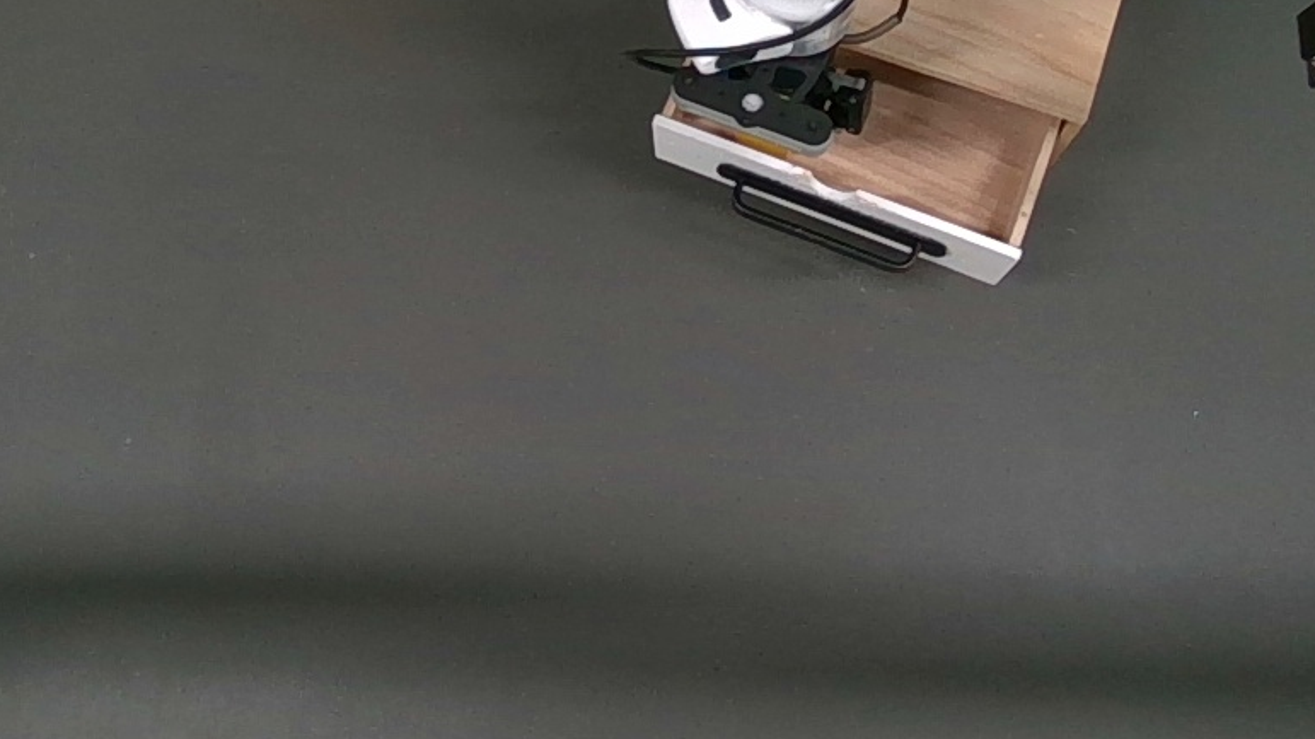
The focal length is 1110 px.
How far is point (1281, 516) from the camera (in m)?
0.99
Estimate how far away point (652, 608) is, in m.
0.99
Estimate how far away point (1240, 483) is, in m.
1.00
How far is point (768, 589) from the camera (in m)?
0.99
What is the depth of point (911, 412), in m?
1.03
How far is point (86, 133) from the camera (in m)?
1.17
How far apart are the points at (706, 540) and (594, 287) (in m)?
0.26
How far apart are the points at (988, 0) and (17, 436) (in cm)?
97.5
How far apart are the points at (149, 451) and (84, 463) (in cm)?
6.1
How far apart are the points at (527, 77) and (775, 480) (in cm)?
48.2
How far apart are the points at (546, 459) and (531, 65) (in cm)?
41.5
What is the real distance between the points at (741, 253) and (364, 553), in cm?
45.3
